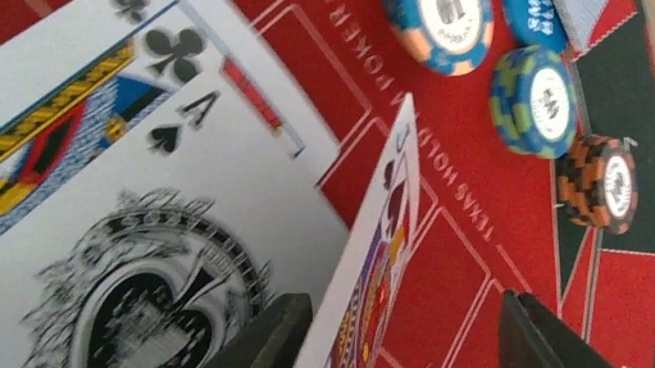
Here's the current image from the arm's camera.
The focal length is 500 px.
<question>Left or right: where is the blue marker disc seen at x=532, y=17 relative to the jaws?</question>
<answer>right</answer>
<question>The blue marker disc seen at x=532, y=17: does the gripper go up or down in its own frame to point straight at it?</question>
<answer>up</answer>
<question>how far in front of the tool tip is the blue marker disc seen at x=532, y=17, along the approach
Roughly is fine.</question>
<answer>0.13 m</answer>
